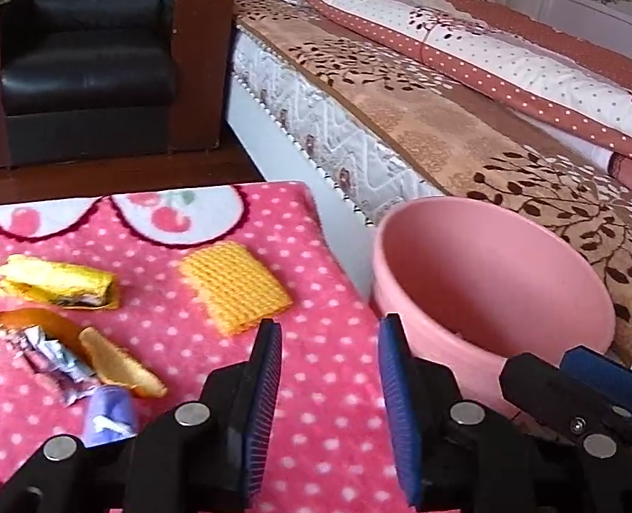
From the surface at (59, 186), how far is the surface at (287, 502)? 128.5 centimetres
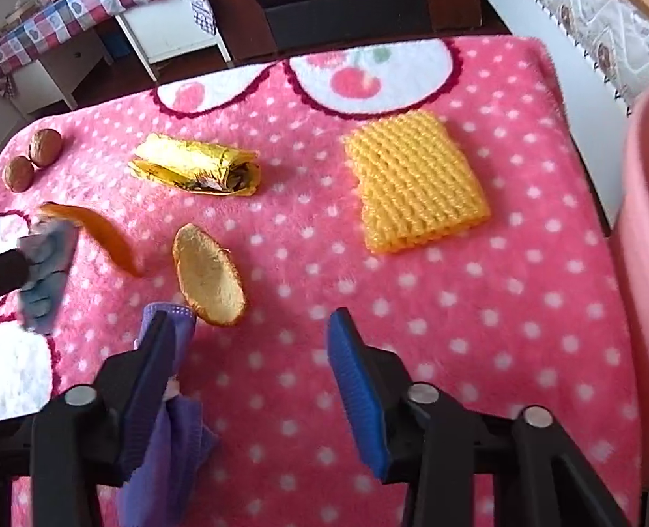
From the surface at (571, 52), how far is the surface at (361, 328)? 73.3 centimetres
